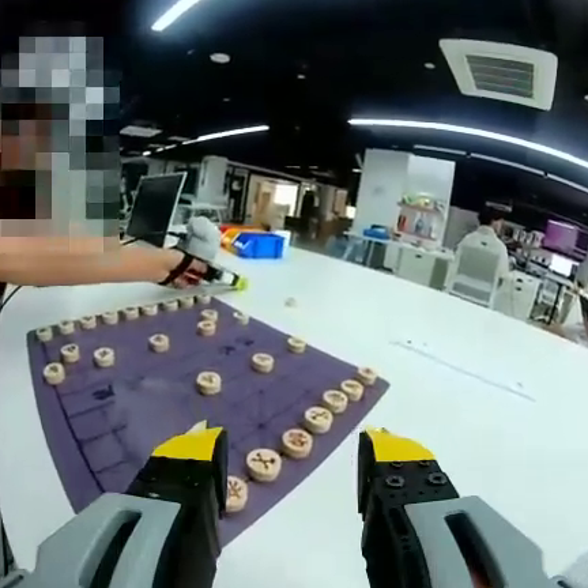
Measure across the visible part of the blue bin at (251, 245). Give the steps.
Actual size ≈ 17.6 cm
Edge pixels: (233, 245), (282, 245)
Size in pixels = 282 − 233 = 49 px
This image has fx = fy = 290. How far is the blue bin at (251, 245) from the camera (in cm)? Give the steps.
Depth = focal length × actual size / size in pixels = 290 × 17.6 / 49 = 104.2 cm
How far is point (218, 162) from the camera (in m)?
4.951
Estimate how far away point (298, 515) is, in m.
0.166
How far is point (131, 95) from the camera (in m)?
3.064
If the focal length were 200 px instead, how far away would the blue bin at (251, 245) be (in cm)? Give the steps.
Depth = focal length × actual size / size in pixels = 200 × 17.6 / 49 = 71.8 cm
